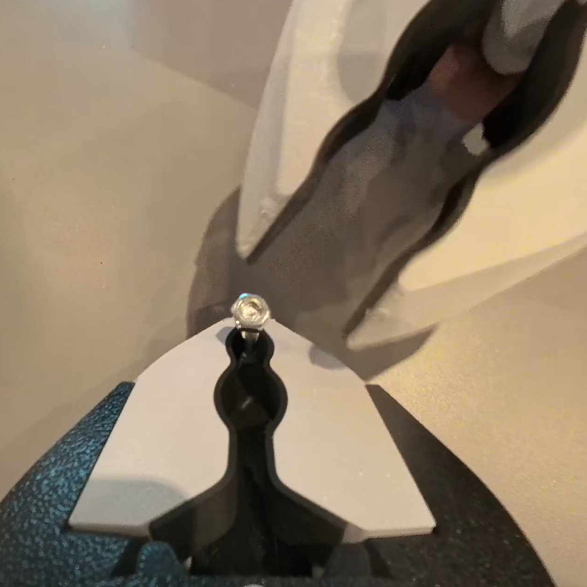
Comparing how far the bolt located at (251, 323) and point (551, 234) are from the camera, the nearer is point (551, 234).
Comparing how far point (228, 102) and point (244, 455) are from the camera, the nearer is point (244, 455).
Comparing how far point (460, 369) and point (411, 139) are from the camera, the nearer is point (460, 369).
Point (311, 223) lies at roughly 17.1cm from the camera.
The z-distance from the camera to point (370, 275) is 16.4cm.
